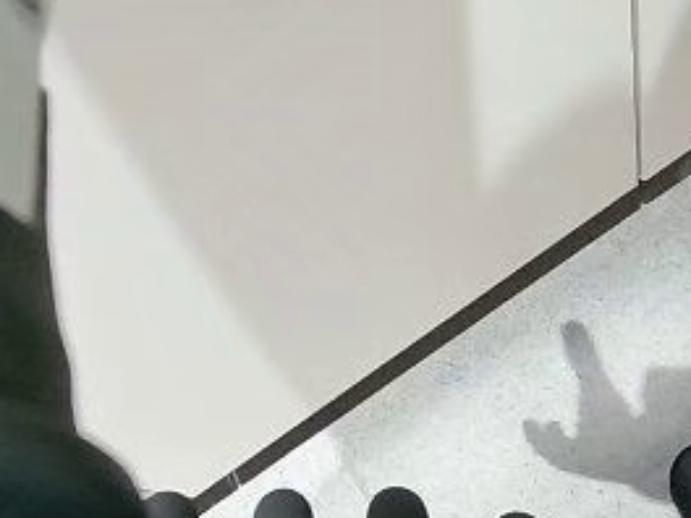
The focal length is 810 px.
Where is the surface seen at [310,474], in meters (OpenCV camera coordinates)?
(-0.029, 0.180, 0.664)

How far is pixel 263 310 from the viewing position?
19.00 inches

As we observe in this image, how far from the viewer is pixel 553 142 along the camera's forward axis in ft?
1.667

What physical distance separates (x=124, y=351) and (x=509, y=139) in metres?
0.248

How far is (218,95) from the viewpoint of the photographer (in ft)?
1.148

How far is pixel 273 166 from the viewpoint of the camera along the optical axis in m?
0.398

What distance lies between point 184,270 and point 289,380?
16.7 centimetres

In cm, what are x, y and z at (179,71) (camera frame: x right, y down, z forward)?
(-6.5, -7.2, 33.2)

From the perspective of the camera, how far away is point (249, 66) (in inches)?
13.69

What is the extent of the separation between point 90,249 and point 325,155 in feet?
0.400

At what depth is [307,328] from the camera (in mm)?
523

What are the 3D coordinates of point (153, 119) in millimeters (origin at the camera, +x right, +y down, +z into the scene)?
(-79, -56, 342)

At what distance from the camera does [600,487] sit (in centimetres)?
61.3

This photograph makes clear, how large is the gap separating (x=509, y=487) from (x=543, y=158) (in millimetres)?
262

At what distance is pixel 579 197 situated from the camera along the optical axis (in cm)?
57.5

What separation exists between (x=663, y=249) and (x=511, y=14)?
323 millimetres

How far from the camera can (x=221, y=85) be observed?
34.7 cm

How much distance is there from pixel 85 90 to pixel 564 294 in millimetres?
454
